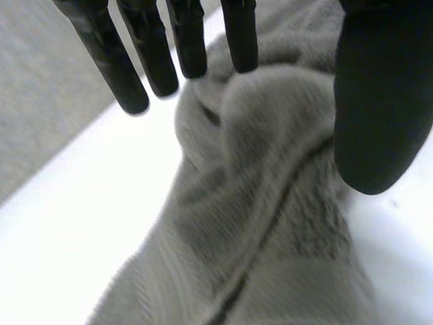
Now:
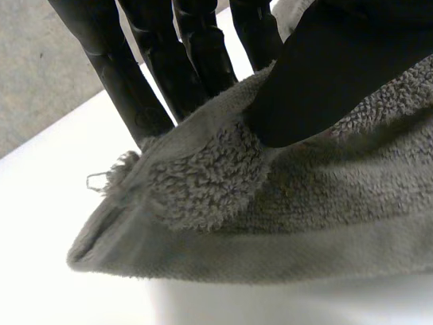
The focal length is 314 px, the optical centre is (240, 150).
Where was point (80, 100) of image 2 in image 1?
[48, 158]
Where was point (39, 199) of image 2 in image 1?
[8, 272]
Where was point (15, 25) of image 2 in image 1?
out of view
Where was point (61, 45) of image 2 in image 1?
[20, 110]
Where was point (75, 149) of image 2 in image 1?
[42, 213]
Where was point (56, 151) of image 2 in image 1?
[26, 216]
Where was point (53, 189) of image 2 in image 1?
[21, 260]
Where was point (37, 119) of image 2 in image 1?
[8, 182]
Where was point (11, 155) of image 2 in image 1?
out of view
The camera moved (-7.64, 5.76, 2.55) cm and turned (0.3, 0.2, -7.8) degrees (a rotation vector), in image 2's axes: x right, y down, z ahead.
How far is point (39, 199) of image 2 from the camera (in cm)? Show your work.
Same point in image 1: (8, 272)
Lens distortion: small
Corrected for the turn = (8, 272) rotated by (-0.3, -0.2, 7.8) degrees = (-9, 241)
Disparity in x = -9 - 39 = -48 px
Pixels from centre = -9 - 240 = -249 px
Depth = (focal length * move right - pixels from centre * move ahead) / disparity = (314 * (-7.64) - (-249) * 2.55) / (-48) = (-2398.96 - (-634.95)) / (-48) = -1764.01 / (-48) = 36.8 cm
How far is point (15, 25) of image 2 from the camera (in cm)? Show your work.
Same point in image 1: out of view, so can't triangulate
Estimated depth: about 48.6 cm
